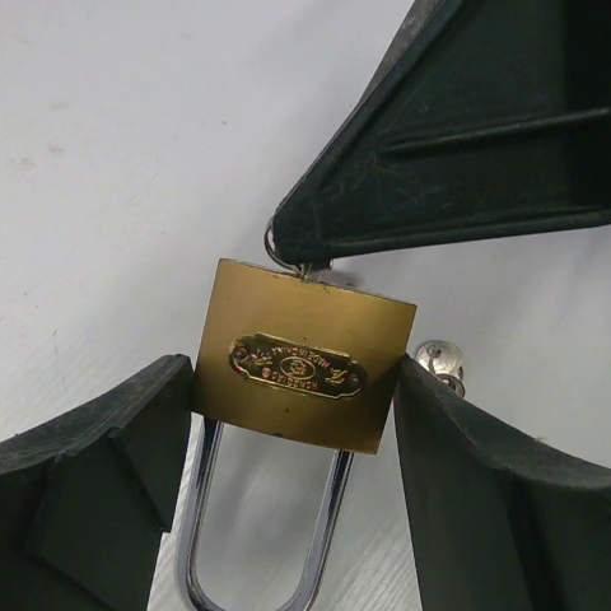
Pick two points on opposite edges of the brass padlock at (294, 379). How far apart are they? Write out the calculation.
True span ~ 4.5 cm
Edge pixels: (280, 437), (318, 282)
Apparent span = sqrt((318 - 280)**2 + (437 - 282)**2) = 160 px
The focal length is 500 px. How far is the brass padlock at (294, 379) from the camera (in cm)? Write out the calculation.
Distance from the camera = focal length * true span / apparent span = 500 * 4.5 / 160 = 14.1 cm
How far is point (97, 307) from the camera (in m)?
0.244
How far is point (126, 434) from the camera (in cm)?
9.5
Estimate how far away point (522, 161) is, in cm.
11.5
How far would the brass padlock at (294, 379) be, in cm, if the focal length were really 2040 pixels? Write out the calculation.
Distance from the camera = focal length * true span / apparent span = 2040 * 4.5 / 160 = 57.4 cm
